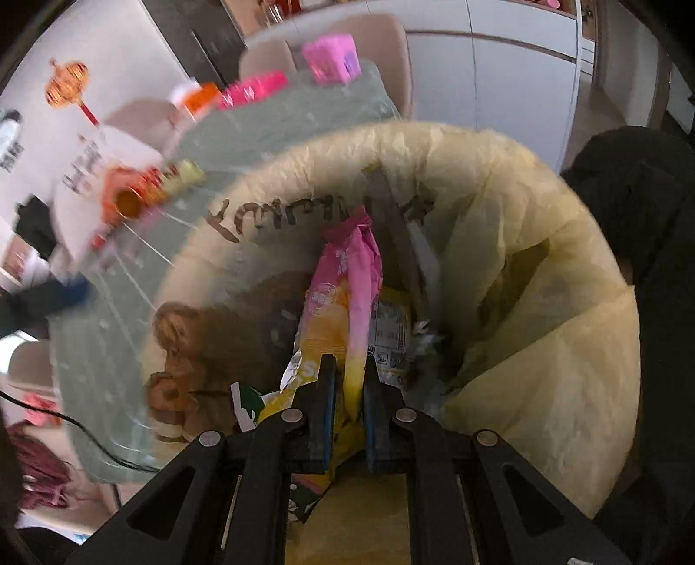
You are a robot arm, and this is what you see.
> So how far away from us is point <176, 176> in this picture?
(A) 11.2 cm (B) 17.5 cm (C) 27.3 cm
C
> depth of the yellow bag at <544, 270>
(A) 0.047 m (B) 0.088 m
B
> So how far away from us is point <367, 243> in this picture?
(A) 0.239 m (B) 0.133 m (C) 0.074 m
B
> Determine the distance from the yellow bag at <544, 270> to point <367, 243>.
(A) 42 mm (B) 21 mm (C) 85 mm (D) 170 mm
C
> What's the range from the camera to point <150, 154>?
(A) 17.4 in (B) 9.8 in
A
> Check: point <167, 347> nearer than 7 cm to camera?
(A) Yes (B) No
B
